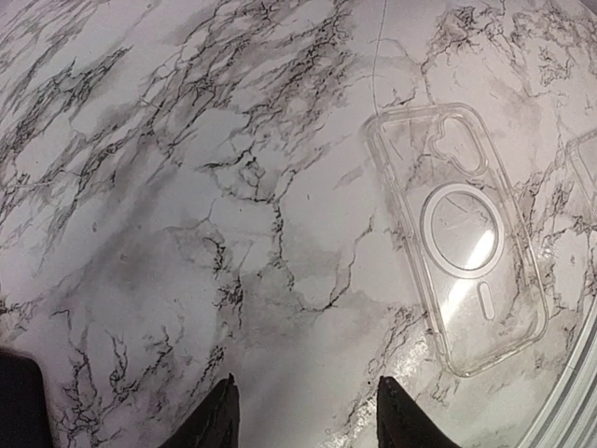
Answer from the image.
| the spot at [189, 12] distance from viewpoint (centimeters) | 20.0 |
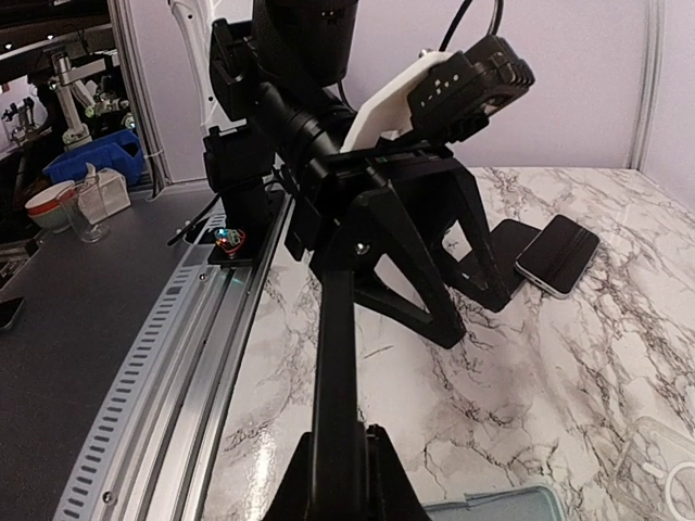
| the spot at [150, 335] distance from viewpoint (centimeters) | 35.5 |
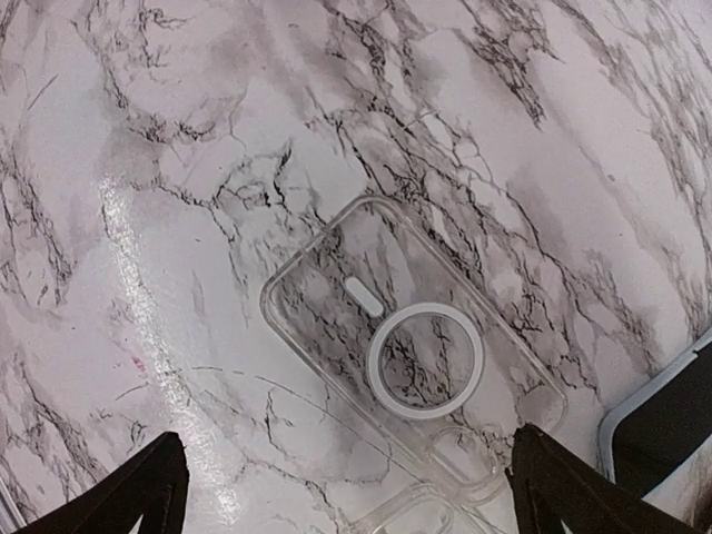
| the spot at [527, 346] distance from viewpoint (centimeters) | 17.4 |
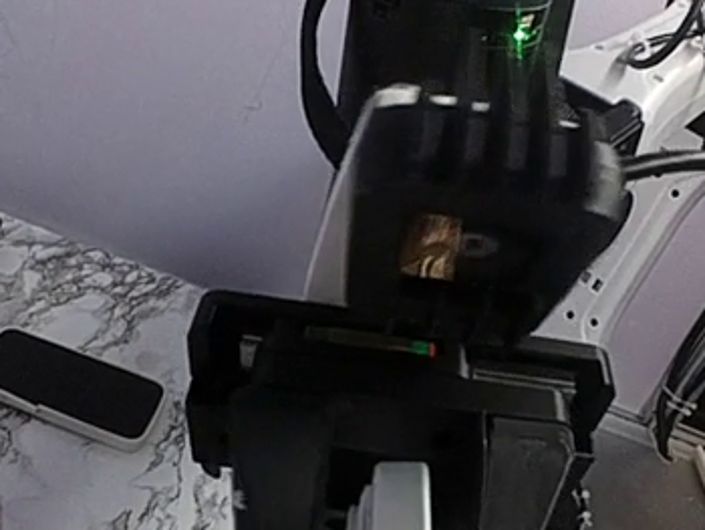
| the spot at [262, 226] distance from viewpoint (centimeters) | 73.3 |
